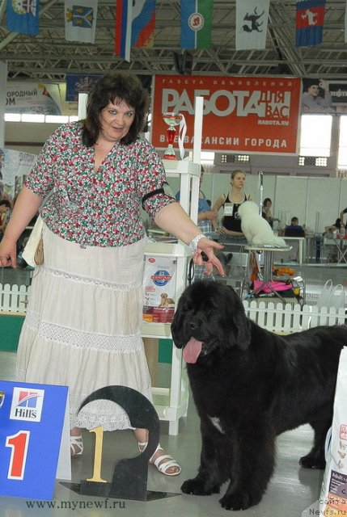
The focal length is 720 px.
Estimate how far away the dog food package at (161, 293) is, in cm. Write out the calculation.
Edge pixels: (159, 256), (157, 322)
Physical size ≈ 35.7 cm
Size in pixels = √((159 - 157)² + (322 - 256)²) = 66 px
Depth = focal length × physical size / size in pixels = 720 × 35.7 / 66 = 389.5 cm
